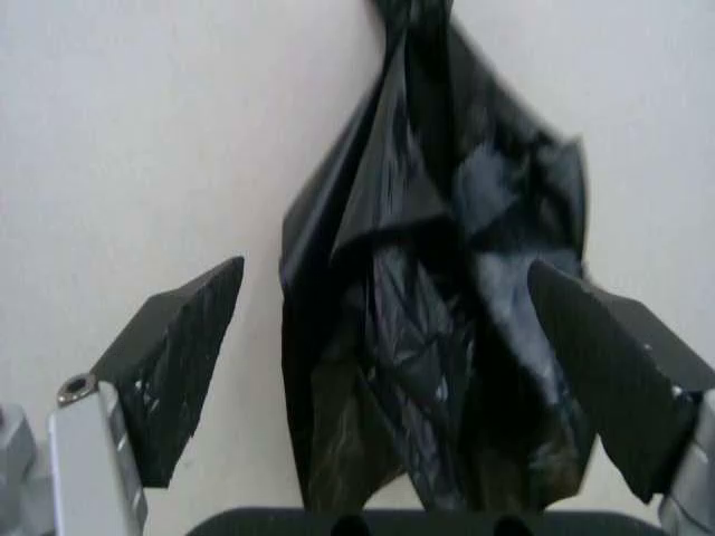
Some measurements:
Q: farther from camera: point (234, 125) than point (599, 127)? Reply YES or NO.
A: NO
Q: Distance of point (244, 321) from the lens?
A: 32.7 centimeters
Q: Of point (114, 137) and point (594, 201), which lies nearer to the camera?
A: Point (114, 137)
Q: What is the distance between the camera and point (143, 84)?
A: 25.5 centimeters
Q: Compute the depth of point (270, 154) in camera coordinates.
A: 29.5 centimeters
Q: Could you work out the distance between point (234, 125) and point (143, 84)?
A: 6.3 centimeters
